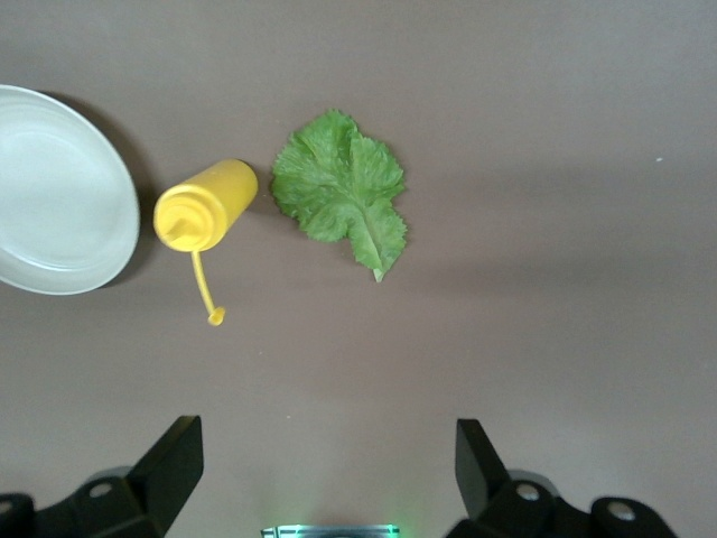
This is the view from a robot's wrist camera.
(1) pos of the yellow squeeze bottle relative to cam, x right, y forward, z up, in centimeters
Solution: [-10.3, 28.3, 4.1]
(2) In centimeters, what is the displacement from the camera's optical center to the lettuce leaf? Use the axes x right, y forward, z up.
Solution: [-1.8, 41.1, 7.5]
